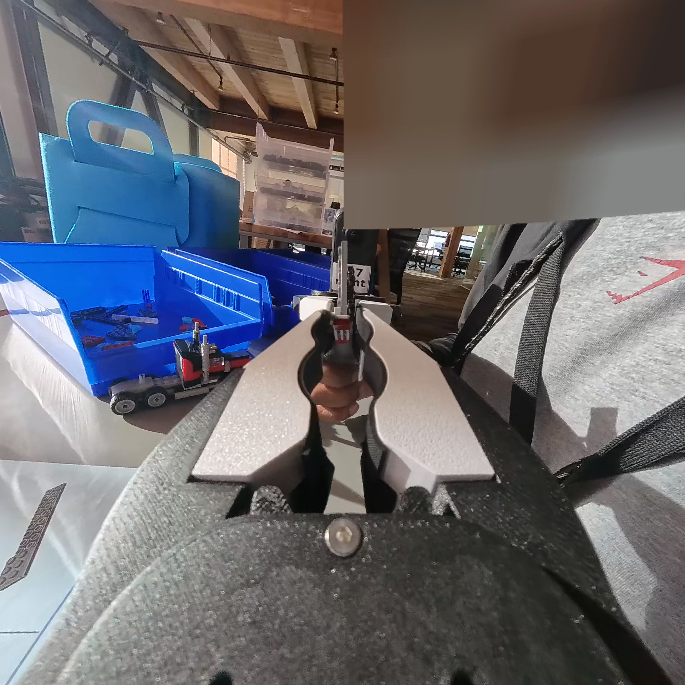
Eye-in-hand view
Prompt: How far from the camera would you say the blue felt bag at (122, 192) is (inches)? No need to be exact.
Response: It's roughly 23 in from the lens.

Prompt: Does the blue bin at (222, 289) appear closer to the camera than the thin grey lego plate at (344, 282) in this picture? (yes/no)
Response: No.

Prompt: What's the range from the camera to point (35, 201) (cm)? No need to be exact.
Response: Its depth is about 269 cm.

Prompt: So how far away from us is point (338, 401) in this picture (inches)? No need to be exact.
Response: That's 10 in.

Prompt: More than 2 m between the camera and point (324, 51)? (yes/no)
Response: Yes.

